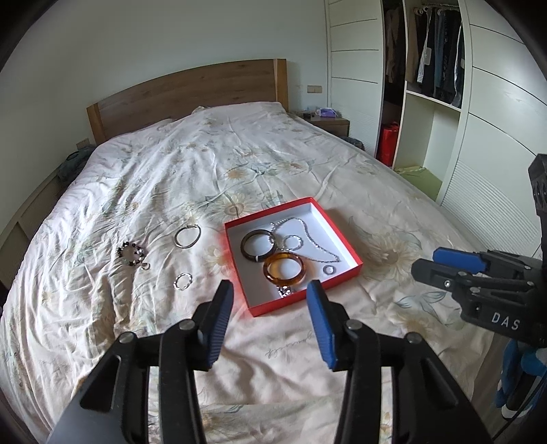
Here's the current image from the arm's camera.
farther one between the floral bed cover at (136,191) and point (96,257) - the floral bed cover at (136,191)
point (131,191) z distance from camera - 26.2 in
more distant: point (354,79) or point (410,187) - point (354,79)
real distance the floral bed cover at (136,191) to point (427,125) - 82.8 in
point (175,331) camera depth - 2.9 in
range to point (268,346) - 11.2 in
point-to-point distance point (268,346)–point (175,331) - 9.9 in
